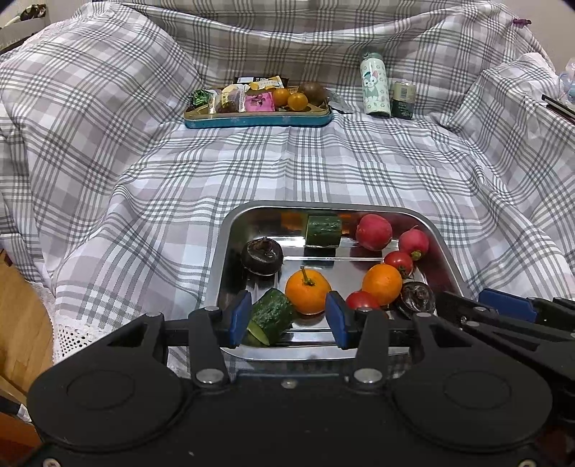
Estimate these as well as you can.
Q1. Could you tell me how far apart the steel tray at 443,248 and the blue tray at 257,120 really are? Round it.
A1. 39 centimeters.

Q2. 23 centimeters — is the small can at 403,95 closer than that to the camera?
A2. No.

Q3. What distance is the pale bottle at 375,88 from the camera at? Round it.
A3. 53 centimeters.

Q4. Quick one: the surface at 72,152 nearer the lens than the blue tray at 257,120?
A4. Yes.

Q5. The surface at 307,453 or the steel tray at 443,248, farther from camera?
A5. The steel tray at 443,248.

